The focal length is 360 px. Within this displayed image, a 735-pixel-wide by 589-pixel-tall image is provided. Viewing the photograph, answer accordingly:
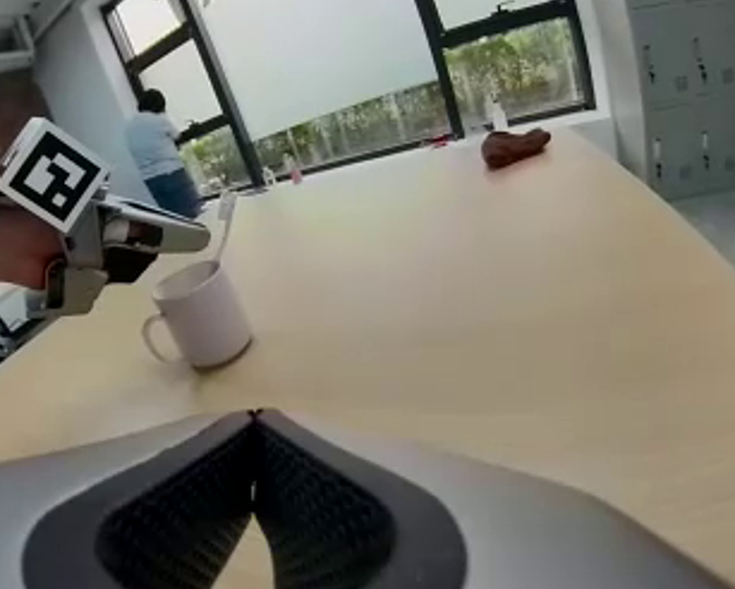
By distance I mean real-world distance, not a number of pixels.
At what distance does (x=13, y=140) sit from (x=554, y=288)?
164.28 inches

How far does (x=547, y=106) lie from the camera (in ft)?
7.149

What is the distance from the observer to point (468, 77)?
7.059 ft

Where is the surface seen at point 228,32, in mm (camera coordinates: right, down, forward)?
(-950, -1972, 2141)

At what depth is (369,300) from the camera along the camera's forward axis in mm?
393

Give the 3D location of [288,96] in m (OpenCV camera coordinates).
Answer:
(-0.532, -1.464, 2.393)

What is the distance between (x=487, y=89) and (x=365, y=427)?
99.05 inches

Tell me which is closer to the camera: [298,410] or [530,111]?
[298,410]

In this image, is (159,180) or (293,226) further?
(159,180)

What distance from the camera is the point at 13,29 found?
1.794m

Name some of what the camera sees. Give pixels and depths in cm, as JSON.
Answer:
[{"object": "cup", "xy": [202, 319], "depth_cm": 32.4}]

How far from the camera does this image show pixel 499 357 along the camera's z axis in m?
0.283

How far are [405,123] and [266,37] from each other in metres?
1.194

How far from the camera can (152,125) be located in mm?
2197

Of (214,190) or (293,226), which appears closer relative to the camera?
(293,226)

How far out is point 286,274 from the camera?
1.624 ft

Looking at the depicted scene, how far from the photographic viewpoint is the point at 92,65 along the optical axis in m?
2.177

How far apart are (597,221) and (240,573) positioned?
18.10 inches
